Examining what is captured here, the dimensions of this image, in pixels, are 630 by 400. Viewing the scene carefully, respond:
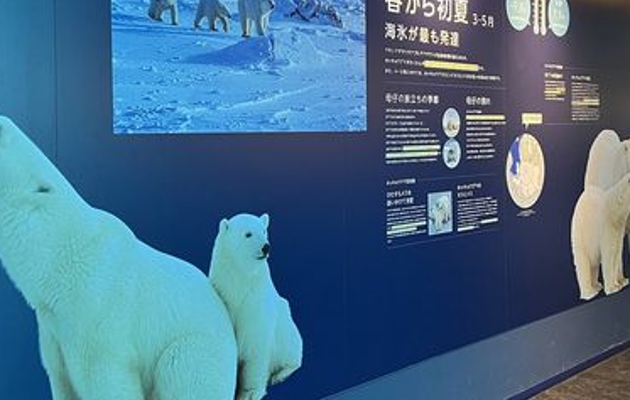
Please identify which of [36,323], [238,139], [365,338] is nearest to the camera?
[36,323]

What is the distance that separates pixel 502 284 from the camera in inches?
167

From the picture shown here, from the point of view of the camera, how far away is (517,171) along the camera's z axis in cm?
430

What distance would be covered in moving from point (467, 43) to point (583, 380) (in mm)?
2269

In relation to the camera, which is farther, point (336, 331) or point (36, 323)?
point (336, 331)

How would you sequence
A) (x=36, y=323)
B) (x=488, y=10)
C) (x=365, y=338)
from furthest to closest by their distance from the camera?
(x=488, y=10)
(x=365, y=338)
(x=36, y=323)

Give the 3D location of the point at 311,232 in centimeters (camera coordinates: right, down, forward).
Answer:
(-1, 13, 317)

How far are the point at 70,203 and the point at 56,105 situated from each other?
1.00 ft

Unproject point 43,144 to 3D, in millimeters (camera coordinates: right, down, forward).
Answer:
(-825, -170, 2350)

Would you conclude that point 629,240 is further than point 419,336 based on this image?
Yes

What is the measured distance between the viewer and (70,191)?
7.94ft

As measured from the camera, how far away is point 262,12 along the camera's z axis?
2.94 m

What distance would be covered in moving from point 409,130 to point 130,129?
1.48 metres

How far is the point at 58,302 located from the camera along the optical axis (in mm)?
2393

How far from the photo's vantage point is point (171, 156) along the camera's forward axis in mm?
2677

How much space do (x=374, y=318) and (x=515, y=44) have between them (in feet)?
6.08

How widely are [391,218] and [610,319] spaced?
2479 mm

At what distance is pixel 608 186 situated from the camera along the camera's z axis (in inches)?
200

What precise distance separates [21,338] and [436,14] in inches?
96.6

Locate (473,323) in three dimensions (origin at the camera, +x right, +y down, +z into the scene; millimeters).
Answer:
(840, 651, 4056)

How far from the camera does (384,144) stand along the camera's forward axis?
3.47 meters

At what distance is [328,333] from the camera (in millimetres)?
3261

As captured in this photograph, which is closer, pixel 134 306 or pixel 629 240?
pixel 134 306
